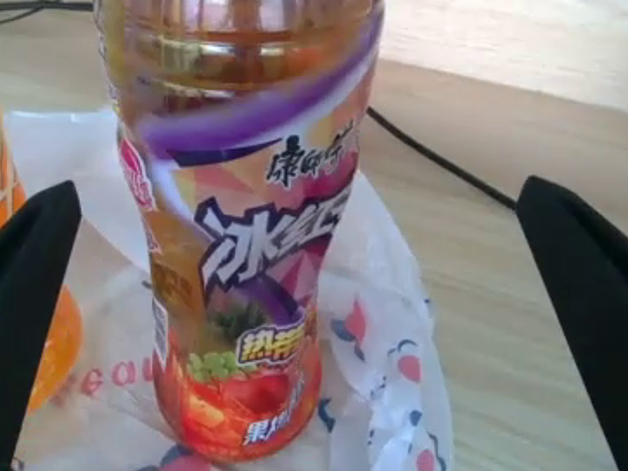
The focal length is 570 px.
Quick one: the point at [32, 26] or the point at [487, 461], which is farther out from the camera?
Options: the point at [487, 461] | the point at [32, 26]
the point at [32, 26]
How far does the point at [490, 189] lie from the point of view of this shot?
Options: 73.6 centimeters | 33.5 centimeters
33.5 centimeters
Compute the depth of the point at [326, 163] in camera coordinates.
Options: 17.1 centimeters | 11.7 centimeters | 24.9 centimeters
11.7 centimeters
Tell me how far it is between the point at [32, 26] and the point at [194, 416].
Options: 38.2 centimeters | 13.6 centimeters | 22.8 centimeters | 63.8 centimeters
38.2 centimeters
